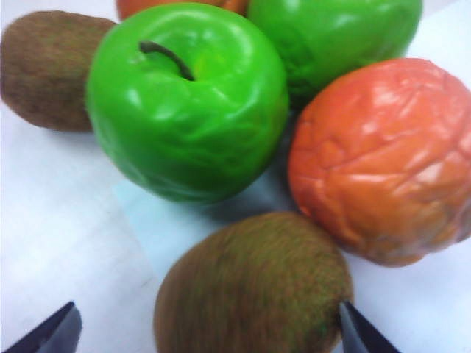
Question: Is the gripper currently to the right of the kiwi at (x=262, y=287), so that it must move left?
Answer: Nope

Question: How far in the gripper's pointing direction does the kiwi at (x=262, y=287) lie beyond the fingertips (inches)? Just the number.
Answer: 0.2

